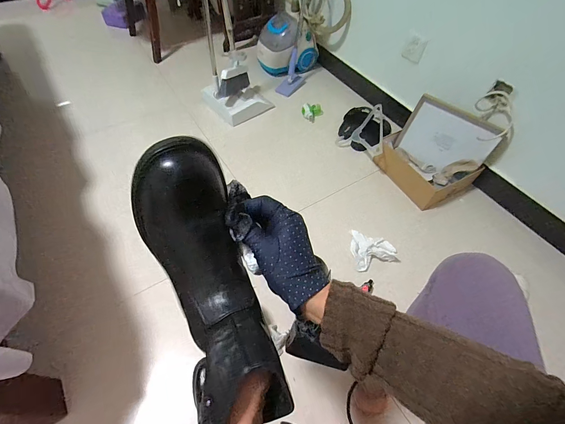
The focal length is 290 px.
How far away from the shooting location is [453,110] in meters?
1.08

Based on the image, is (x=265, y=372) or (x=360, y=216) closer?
(x=265, y=372)

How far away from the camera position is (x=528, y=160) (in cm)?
104.1

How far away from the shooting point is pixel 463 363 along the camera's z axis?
248 millimetres

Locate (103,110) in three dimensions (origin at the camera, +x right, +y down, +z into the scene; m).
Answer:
(-0.993, -0.564, 1.614)

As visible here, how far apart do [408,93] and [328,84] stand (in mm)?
452

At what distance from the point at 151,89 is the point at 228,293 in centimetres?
173.8

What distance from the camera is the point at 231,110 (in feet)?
4.31

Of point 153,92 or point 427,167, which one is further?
point 153,92

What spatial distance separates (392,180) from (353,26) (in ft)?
2.57

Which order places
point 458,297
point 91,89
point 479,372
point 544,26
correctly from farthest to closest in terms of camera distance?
point 91,89 > point 544,26 > point 458,297 > point 479,372

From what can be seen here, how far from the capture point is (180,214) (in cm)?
29.5

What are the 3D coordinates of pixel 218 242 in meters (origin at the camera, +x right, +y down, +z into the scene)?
(-0.067, 0.032, 0.306)

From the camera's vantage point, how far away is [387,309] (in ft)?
0.92

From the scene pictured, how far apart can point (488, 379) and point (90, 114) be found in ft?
6.35

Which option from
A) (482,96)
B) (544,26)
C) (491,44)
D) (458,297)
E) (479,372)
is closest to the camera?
(479,372)

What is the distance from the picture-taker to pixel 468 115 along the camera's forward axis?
1048 millimetres

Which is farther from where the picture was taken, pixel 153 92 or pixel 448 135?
pixel 153 92

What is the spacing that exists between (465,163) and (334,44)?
2.954 feet

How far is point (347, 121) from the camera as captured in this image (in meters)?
1.38

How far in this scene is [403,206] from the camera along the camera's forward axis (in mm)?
1158

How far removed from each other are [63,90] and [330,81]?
1460mm

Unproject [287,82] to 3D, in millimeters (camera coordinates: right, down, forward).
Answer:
(28, -680, 1522)
